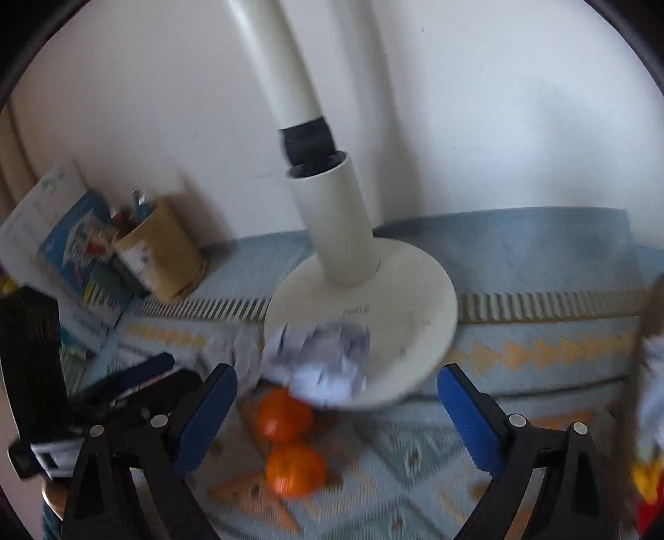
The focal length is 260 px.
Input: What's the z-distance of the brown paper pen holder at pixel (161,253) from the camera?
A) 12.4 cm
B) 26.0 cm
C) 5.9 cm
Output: B
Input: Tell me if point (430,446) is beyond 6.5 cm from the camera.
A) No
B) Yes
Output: B
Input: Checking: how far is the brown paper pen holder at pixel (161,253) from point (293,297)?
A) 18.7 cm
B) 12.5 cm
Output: A
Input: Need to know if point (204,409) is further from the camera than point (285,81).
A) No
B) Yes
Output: A
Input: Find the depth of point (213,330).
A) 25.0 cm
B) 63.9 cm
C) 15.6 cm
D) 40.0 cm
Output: A
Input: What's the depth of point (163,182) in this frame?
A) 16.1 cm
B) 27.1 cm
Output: B
